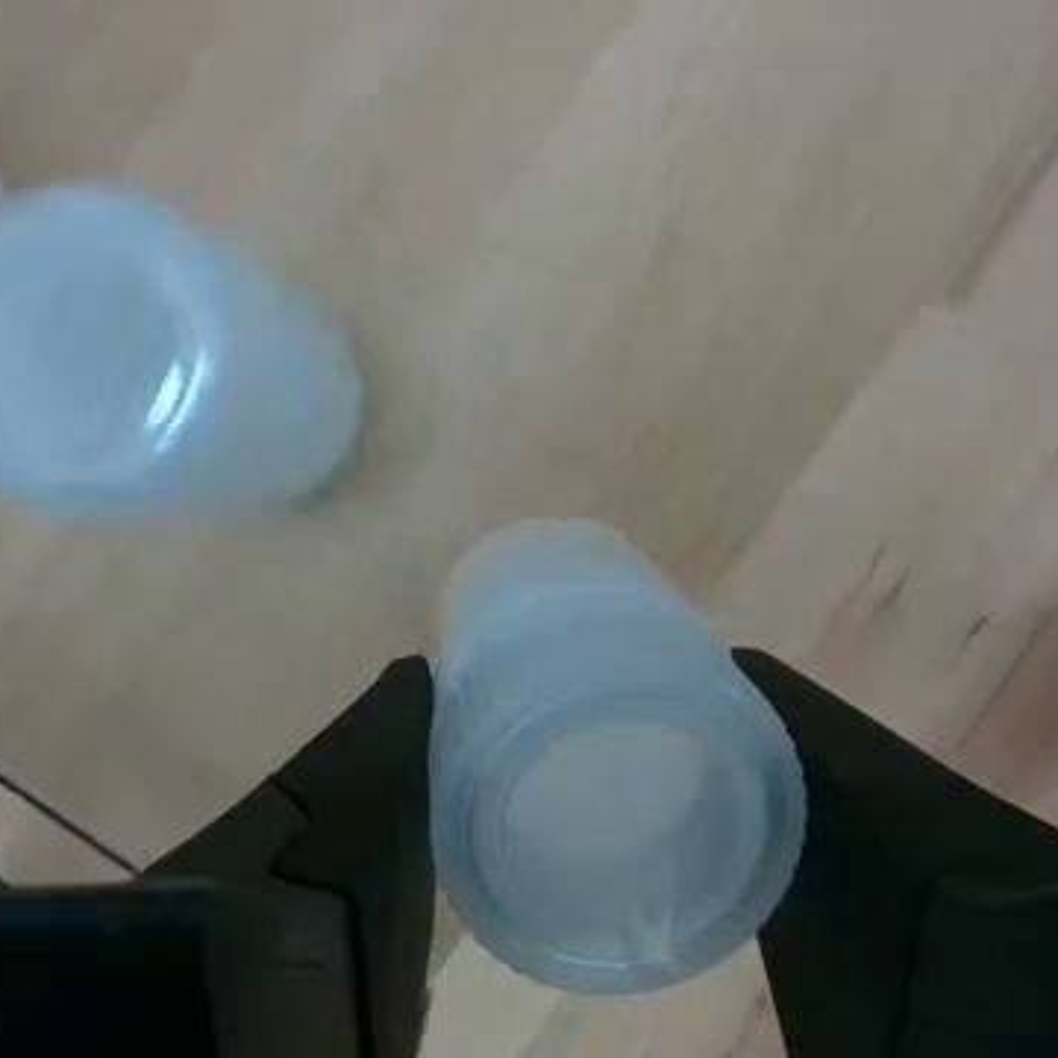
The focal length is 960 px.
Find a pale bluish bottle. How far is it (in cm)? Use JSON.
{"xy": [606, 771], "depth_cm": 8.1}
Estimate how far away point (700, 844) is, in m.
0.082
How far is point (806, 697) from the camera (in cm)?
9.1
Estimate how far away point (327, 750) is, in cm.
8.1
